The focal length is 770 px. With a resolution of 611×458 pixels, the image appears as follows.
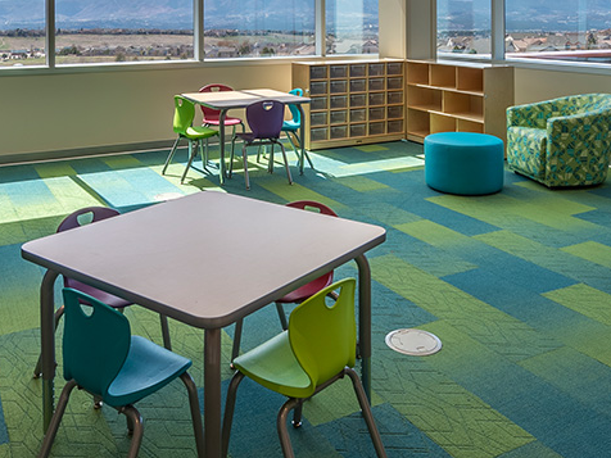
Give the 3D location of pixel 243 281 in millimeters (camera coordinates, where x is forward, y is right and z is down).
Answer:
(2566, -208, 165)

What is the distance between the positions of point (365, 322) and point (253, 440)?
2.16 ft

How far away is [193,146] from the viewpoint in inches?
335

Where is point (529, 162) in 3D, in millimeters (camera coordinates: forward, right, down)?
(7618, 2214, -684)

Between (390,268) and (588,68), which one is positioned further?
(588,68)

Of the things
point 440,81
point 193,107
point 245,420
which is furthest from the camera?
point 440,81

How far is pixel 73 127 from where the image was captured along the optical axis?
893 cm

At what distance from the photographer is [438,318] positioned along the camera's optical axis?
435 centimetres

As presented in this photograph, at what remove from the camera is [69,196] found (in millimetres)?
7104

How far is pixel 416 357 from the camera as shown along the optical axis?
12.7 feet

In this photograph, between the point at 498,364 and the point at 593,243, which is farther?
the point at 593,243

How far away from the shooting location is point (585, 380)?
3.64m

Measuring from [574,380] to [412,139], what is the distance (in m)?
6.95

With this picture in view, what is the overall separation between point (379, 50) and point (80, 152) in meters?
4.37

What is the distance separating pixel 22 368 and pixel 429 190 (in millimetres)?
4576

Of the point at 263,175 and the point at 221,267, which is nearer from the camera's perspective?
the point at 221,267

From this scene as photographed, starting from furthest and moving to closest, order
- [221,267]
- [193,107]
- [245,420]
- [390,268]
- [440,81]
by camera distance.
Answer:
1. [440,81]
2. [193,107]
3. [390,268]
4. [245,420]
5. [221,267]

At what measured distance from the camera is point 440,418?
3.30 metres

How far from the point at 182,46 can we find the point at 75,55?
4.52ft

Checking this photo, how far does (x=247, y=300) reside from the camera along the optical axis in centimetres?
239

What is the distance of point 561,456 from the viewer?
3047 mm

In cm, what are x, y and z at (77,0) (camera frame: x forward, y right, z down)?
(874, -269, -271)

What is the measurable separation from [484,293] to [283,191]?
3.10 meters
